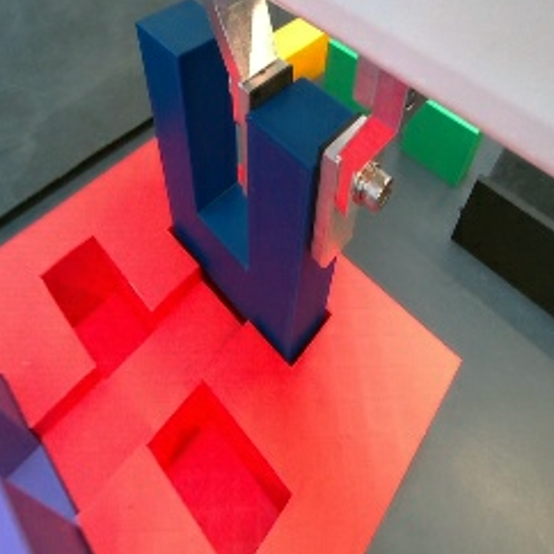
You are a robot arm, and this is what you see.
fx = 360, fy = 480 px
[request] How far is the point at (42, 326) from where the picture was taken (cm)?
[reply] 18.8 cm.
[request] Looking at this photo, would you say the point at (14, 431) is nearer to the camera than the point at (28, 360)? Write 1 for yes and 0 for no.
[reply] 1
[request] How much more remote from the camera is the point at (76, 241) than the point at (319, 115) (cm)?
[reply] 8.6 cm.
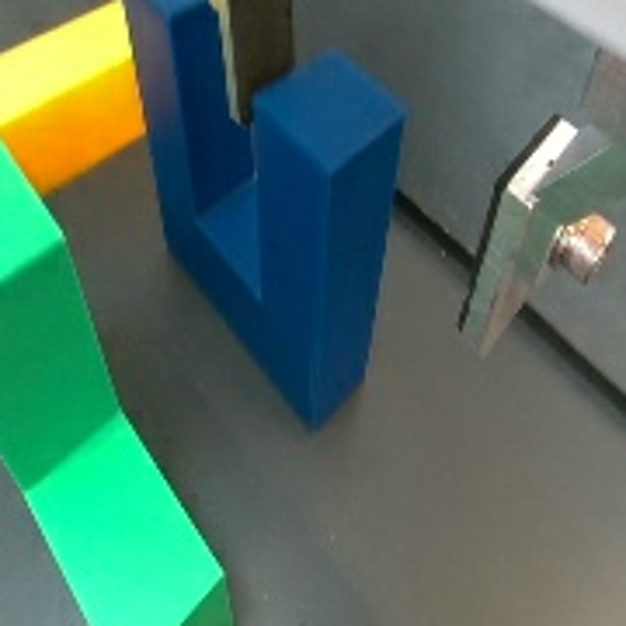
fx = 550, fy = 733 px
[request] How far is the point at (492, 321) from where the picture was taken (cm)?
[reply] 12.3 cm.
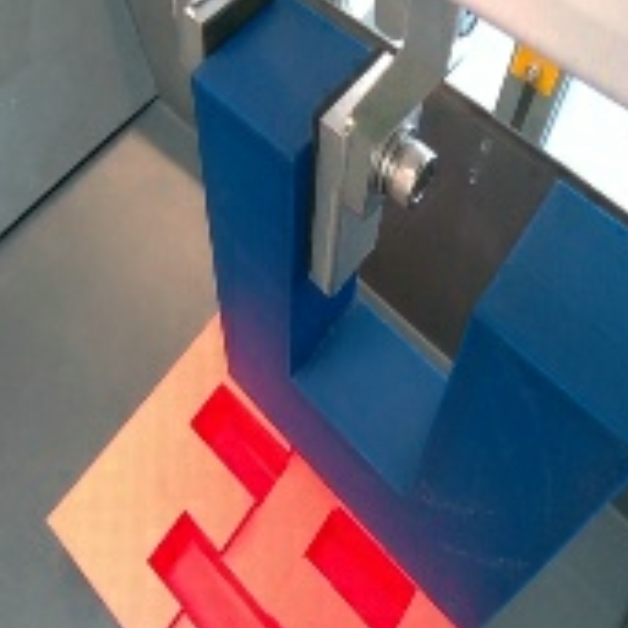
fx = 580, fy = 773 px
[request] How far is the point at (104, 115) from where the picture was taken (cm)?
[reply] 55.9 cm.
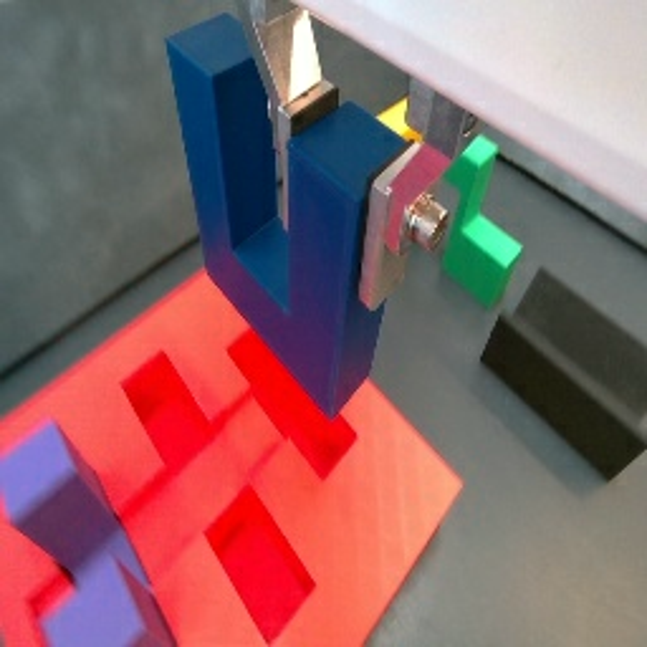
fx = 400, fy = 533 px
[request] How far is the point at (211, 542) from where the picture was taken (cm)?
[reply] 25.2 cm.
